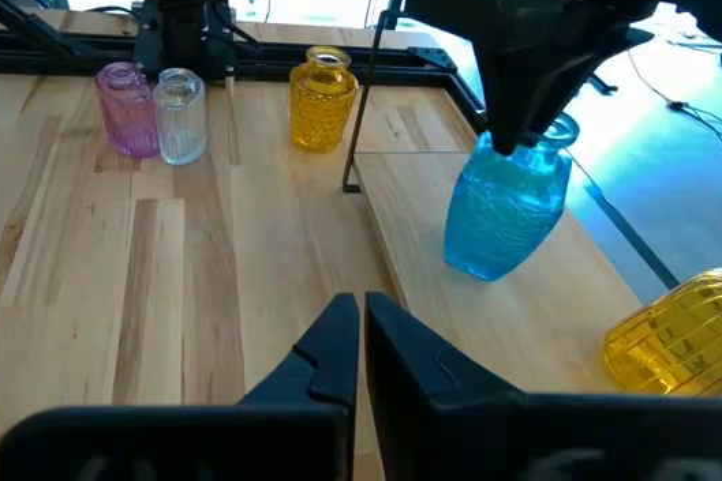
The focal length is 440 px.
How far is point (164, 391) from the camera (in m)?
0.30
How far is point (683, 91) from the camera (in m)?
2.87
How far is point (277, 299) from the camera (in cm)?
36.6
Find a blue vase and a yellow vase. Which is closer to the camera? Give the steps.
Blue vase: at (511, 187), depth: about 28.2 cm
Yellow vase: at (324, 85), depth: about 45.8 cm
Depths: 28.2 < 45.8
Closer: blue vase
